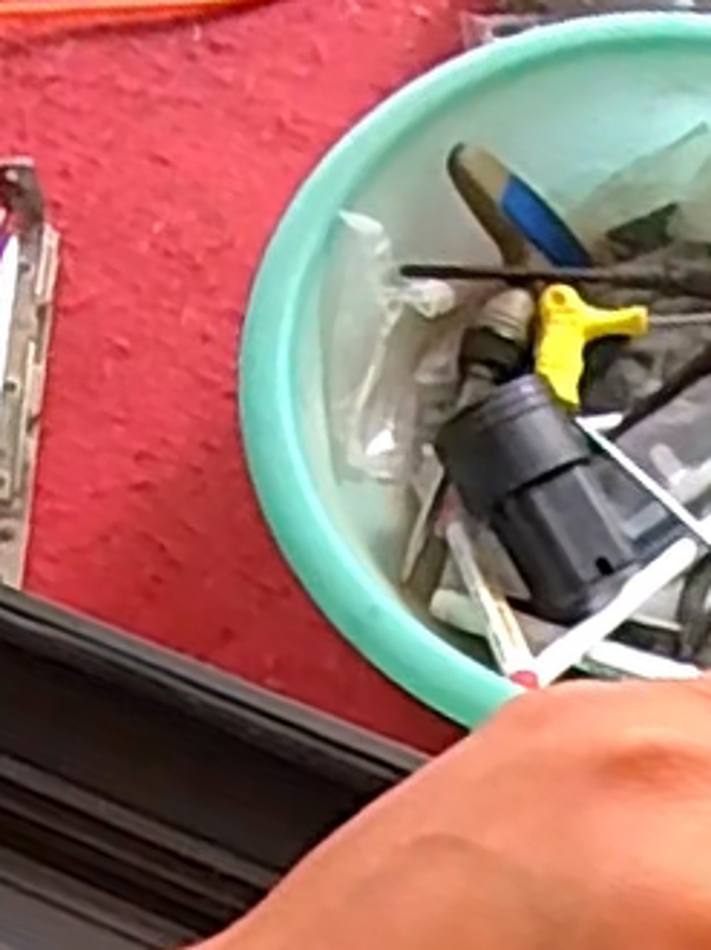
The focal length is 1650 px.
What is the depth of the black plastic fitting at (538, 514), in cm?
64.5
